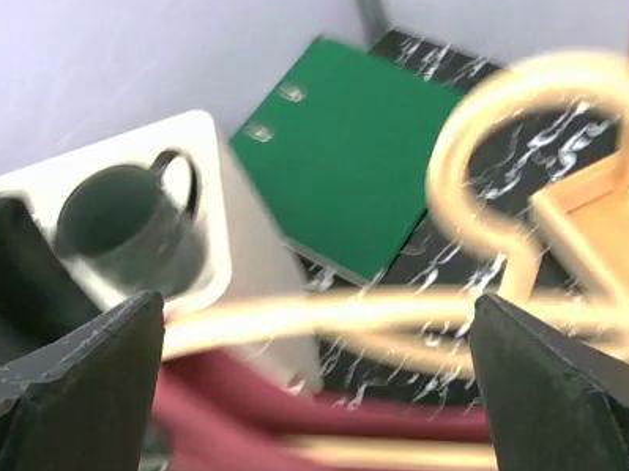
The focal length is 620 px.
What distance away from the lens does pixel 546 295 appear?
669mm

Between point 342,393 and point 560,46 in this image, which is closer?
point 342,393

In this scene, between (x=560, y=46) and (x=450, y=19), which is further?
(x=450, y=19)

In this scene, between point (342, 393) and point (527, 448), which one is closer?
point (527, 448)

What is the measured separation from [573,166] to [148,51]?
540 millimetres

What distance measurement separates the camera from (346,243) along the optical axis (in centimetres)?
76.6

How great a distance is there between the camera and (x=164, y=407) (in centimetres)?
24.9

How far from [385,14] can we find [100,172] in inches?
25.58

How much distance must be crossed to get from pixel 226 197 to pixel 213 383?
0.306 metres

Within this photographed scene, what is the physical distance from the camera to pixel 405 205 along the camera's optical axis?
77.9cm

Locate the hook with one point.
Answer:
(568, 77)

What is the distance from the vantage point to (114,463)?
0.380 feet

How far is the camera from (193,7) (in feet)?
2.525

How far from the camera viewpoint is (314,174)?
2.676ft

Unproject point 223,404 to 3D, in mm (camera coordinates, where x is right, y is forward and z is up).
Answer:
(-37, 253, -69)

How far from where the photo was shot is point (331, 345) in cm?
71.2

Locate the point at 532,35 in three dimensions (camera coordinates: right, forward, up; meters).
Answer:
(0.285, 0.800, 0.262)

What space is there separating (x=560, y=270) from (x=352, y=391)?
0.872 ft
